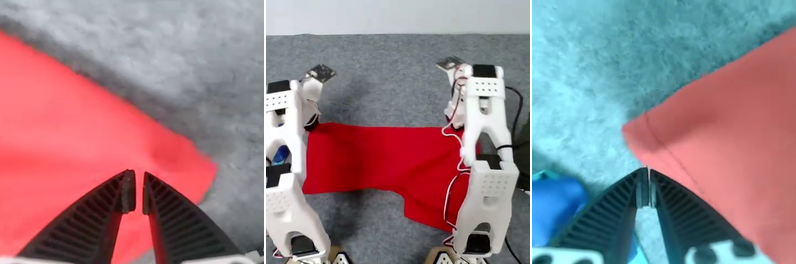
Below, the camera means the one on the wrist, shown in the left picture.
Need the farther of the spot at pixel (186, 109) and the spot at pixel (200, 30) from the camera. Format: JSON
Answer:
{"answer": "spot at pixel (186, 109)"}
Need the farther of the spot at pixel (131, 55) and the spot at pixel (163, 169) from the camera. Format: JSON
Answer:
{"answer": "spot at pixel (163, 169)"}
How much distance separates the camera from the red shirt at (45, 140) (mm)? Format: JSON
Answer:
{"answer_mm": 164}
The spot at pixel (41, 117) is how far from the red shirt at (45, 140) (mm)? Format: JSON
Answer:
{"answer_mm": 14}
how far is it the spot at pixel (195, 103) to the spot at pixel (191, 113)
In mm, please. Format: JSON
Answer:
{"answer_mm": 6}
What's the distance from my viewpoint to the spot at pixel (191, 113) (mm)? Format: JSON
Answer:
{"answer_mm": 161}
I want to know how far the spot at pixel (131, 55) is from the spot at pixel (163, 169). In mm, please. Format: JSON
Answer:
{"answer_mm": 72}
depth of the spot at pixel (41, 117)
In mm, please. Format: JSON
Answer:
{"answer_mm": 165}
